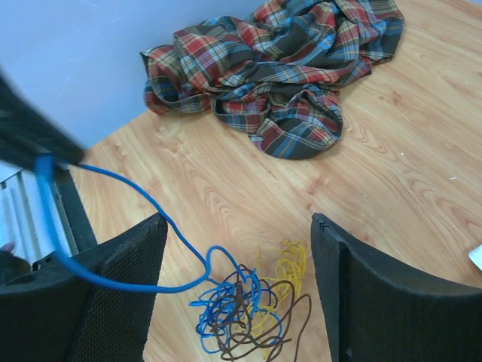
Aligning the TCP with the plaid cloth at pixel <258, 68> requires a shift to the right.
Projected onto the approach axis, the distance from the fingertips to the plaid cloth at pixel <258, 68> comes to 33.3 cm.
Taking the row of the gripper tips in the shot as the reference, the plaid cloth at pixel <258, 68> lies above it.
